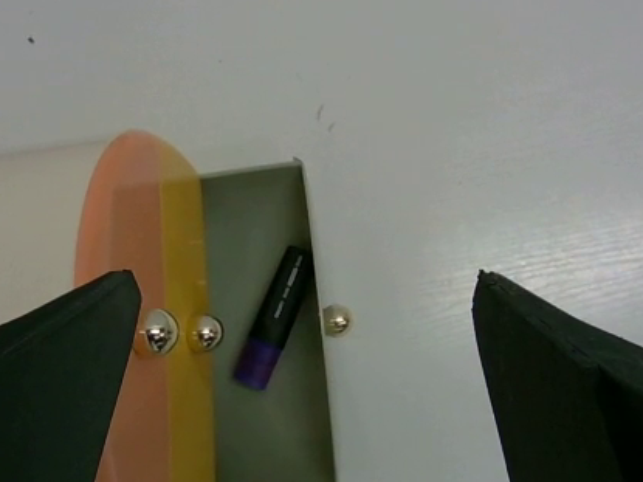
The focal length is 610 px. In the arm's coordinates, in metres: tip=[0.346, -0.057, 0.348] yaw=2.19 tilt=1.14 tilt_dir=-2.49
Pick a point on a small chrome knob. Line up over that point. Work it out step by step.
Small chrome knob: at (208, 332)
Going straight down, the gripper lands at: (349, 348)
Offset right in the picture: about -0.075 m
Offset up in the picture: about 0.003 m
Picture right, in the arm's axes = (cos(yaw), sin(yaw)) = (cos(2.19), sin(2.19)) = (-0.580, 0.814)
Picture up, in the arm's axes = (-sin(yaw), cos(yaw)) = (-0.814, -0.580)
Move = offset right * picture right + offset up * picture up = -0.075 * (-0.580, 0.814) + 0.003 * (-0.814, -0.580) = (0.041, -0.063) m
Target = tip + move = (0.346, -0.057) + (0.041, -0.063) = (0.387, -0.120) m
Distance to move = sqrt(0.041^2 + (-0.063)^2) = 0.075 m
Lined up before the move (within 0.02 m)? 0.075 >= 0.02, so no
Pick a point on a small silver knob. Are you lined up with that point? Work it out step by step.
Small silver knob: at (157, 337)
Going straight down, the gripper lands at: (349, 348)
Offset right in the picture: about -0.079 m
Offset up in the picture: about -0.004 m
Picture right, in the arm's axes = (cos(yaw), sin(yaw)) = (cos(2.19), sin(2.19)) = (-0.580, 0.814)
Picture up, in the arm's axes = (-sin(yaw), cos(yaw)) = (-0.814, -0.580)
Move = offset right * picture right + offset up * picture up = -0.079 * (-0.580, 0.814) + (-0.004) * (-0.814, -0.580) = (0.049, -0.062) m
Target = tip + move = (0.346, -0.057) + (0.049, -0.062) = (0.395, -0.119) m
Distance to move = sqrt(0.049^2 + (-0.062)^2) = 0.079 m
Lined up (within 0.02 m)? 0.079 >= 0.02, so no
